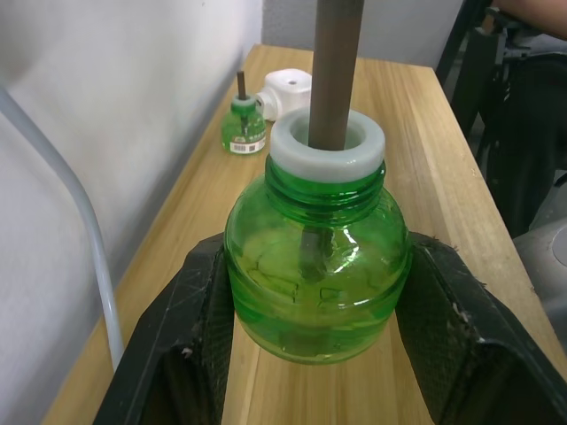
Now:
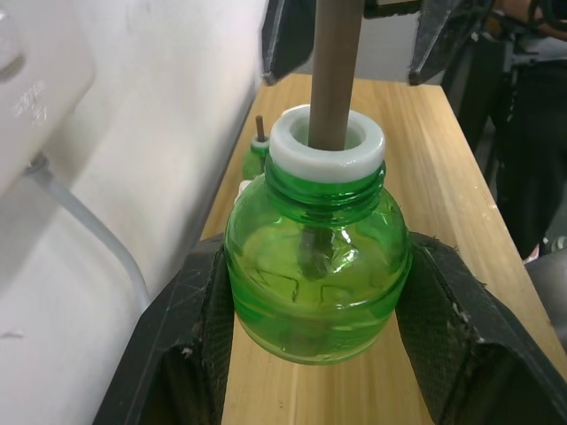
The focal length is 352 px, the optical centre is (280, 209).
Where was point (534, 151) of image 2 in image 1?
[522, 147]
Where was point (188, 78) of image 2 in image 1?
[164, 21]
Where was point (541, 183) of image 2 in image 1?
[528, 179]
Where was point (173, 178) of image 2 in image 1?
[142, 125]
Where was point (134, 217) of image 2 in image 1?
[92, 153]
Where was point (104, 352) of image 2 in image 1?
[47, 296]
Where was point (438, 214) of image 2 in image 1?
[423, 183]
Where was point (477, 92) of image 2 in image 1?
[469, 86]
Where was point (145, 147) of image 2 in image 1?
[109, 79]
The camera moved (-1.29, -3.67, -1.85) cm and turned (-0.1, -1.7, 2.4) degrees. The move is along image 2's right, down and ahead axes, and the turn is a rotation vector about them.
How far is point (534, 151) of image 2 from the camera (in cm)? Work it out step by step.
Match in image 1: (522, 147)
Lens distortion: too large to triangulate
Depth by eye ≈ 82.2 cm
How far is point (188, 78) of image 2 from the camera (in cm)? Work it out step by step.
Match in image 1: (164, 21)
Lens distortion: small
Corrected for the turn = (164, 21) rotated by (0.1, 1.7, -2.4) degrees = (168, 27)
Parallax in y = 27 - 78 = -51 px
Pixels from centre = 27 - 209 = -182 px
Depth = (focal length × move down - pixels from centre × move ahead) / parallax = (352 × (-3.67) - (-182) × (-1.85)) / (-51) = (-1291.84 - 336.7) / (-51) = -1628.54 / (-51) = 31.9 cm
